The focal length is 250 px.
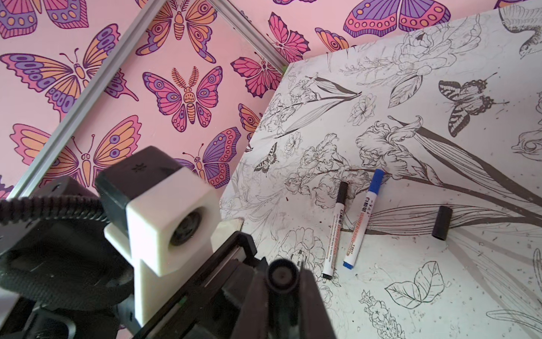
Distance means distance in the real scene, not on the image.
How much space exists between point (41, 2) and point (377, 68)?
0.713 m

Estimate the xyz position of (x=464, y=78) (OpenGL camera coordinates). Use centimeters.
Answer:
(27.3, 12.0, -33.7)

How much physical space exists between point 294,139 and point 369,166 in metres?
0.217

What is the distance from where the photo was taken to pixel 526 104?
27.3cm

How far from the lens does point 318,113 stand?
55.9 centimetres

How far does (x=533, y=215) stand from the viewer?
238mm

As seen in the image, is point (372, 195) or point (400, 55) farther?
point (400, 55)

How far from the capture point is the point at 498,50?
31.8cm

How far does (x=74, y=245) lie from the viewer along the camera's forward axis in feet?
0.536

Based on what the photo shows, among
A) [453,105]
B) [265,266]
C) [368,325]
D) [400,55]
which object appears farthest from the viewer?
[400,55]

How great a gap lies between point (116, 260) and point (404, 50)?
0.510 metres

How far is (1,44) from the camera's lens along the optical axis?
51.4cm

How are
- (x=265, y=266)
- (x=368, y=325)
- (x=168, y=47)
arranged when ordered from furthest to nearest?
1. (x=168, y=47)
2. (x=368, y=325)
3. (x=265, y=266)

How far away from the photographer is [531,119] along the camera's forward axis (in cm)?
26.4

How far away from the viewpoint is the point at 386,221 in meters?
0.344

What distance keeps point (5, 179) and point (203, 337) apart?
678 millimetres

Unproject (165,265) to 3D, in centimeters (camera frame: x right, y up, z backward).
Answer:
(-4.3, -3.6, -11.1)

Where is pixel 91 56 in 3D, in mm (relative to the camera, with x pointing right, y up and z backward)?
(-418, 249, -587)

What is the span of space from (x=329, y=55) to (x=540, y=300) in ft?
1.838

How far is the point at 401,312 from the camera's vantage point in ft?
0.954

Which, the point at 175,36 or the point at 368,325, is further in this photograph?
the point at 175,36

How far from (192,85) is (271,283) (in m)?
0.708

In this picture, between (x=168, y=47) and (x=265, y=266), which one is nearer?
(x=265, y=266)
